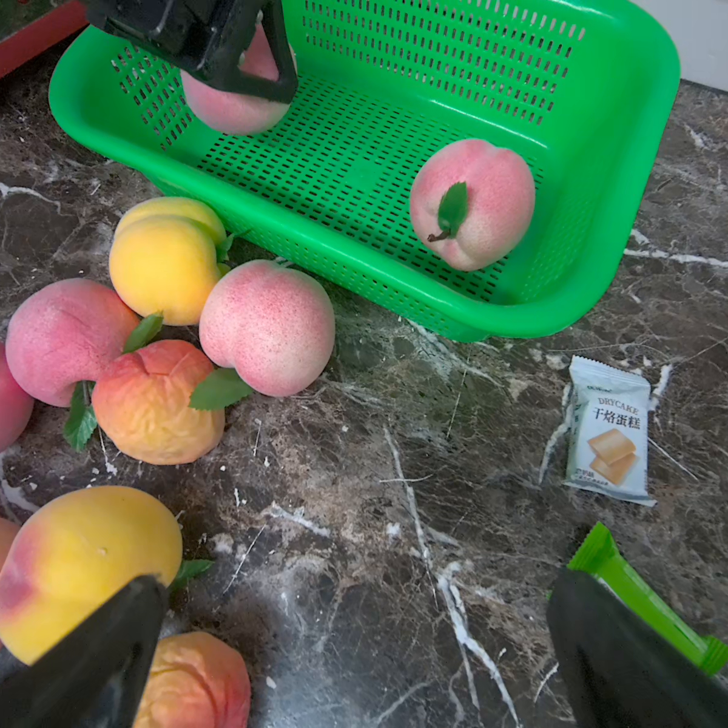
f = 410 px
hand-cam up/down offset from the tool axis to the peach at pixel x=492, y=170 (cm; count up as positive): 7.3
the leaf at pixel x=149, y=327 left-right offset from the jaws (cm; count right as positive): -12.8
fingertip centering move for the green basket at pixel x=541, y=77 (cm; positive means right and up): [14.3, 13.1]
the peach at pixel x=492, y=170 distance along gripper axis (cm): 21.2
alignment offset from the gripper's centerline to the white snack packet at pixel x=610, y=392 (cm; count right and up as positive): [16.6, -5.2]
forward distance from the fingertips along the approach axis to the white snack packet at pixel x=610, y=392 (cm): 17.3
